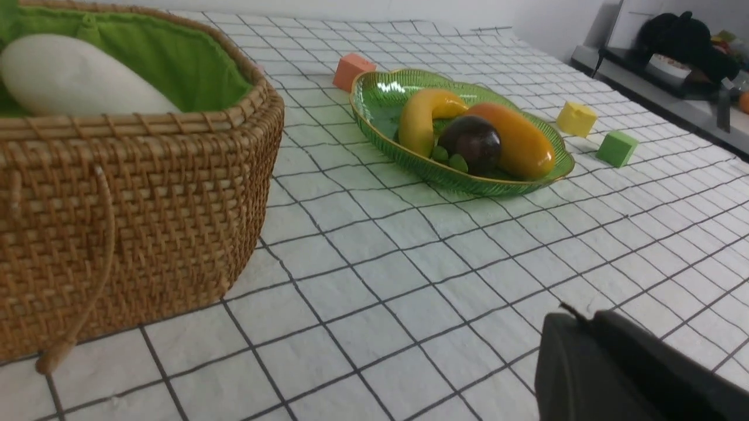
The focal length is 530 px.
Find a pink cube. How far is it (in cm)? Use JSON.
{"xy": [352, 65], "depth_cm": 62.5}
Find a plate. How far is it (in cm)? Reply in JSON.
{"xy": [383, 89], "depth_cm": 61.6}
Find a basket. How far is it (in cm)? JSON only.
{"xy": [133, 190], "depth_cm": 23.9}
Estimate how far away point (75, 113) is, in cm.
28.3
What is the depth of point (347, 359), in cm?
31.7
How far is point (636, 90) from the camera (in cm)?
118.1
